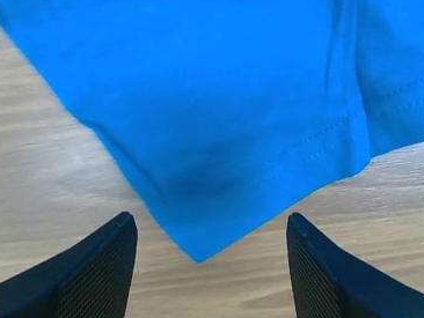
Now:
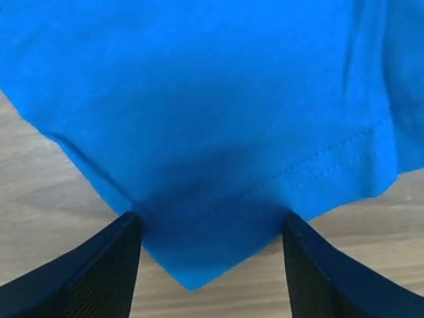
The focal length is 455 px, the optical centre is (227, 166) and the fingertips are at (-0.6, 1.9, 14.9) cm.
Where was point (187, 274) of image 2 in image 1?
[196, 246]
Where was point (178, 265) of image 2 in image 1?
[189, 237]
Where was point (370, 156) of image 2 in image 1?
[348, 141]
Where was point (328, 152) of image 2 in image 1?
[314, 138]
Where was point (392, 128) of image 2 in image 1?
[365, 118]
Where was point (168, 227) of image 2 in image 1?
[181, 205]
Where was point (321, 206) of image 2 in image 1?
[309, 186]
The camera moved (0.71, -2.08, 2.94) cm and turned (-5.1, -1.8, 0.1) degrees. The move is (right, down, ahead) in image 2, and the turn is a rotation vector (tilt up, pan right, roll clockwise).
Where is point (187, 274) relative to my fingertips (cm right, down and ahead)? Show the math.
In image 1: (196, 246)
Lens distortion: small
With the camera's turn undone = (196, 246) rotated by (5.1, 1.8, -0.1) degrees = (211, 205)
Shift in y = 205 − 274 = -69 px
Pixels from centre = 205 − 166 = 39 px
Depth = (focal length × move down − pixels from centre × move ahead) ÷ shift = (455 × (-2.08) − 39 × 2.94) ÷ (-69) = (-946.4 − 114.66) ÷ (-69) = -1061.06 ÷ (-69) = 15.4 cm
Right of the camera = (x − centre x) × depth ÷ focal length = (187 − 227) × 15.4 ÷ 455 = -1.4 cm
Down from the camera = (y − centre y) × depth ÷ focal length = (274 − 166) × 15.4 ÷ 455 = 3.7 cm
From the fingertips = (right, down, depth) − fingertips = (-1.4, 3.7, 15.4) − (-0.6, 1.9, 14.9) = (-0.8, 1.8, 0.5) cm
Between the fingers? maybe
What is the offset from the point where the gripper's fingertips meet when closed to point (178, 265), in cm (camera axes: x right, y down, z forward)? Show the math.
In image 1: (189, 237)
Lens distortion: small
With the camera's turn undone = (189, 237) rotated by (5.1, 1.8, -0.1) degrees = (204, 196)
Shift in y = 196 − 265 = -69 px
Pixels from centre = 196 − 166 = 30 px
Depth = (focal length × move down − pixels from centre × move ahead) ÷ shift = (455 × (-2.08) − 30 × 2.94) ÷ (-69) = (-946.4 − 88.2) ÷ (-69) = -1034.6 ÷ (-69) = 15.0 cm
Right of the camera = (x − centre x) × depth ÷ focal length = (178 − 227) × 15.0 ÷ 455 = -1.6 cm
Down from the camera = (y − centre y) × depth ÷ focal length = (265 − 166) × 15.0 ÷ 455 = 3.3 cm
From the fingertips = (right, down, depth) − fingertips = (-1.6, 3.3, 15.0) − (-0.6, 1.9, 14.9) = (-1.0, 1.4, 0.1) cm
Between the fingers? yes
